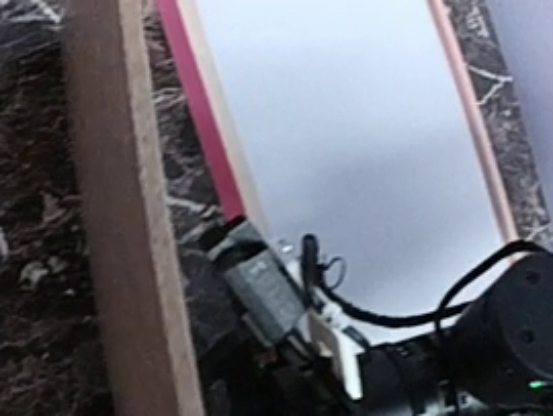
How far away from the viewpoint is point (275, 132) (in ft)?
1.576

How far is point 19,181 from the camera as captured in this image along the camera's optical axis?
34.5 centimetres

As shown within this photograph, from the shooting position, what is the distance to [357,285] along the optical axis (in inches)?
19.87

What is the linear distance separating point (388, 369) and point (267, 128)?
0.206m

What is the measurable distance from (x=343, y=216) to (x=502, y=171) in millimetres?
282

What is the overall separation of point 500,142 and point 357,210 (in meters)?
0.281

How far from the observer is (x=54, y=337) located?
13.34 inches

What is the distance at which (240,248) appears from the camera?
0.296 meters

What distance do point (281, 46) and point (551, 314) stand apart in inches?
11.77

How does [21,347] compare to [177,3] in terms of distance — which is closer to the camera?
[21,347]

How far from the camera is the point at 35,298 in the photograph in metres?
0.337

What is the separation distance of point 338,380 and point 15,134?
8.08 inches

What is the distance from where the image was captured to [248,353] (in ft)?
1.184

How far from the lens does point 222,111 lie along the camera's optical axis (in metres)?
0.434

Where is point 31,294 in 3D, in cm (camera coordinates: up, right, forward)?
(-4.1, -12.3, 33.7)

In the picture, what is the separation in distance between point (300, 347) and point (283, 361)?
0.024 meters

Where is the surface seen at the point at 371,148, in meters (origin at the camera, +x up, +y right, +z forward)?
(0.047, 0.075, 0.552)

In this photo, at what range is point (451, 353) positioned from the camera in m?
0.319

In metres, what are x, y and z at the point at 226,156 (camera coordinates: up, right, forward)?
(0.031, -0.031, 0.429)
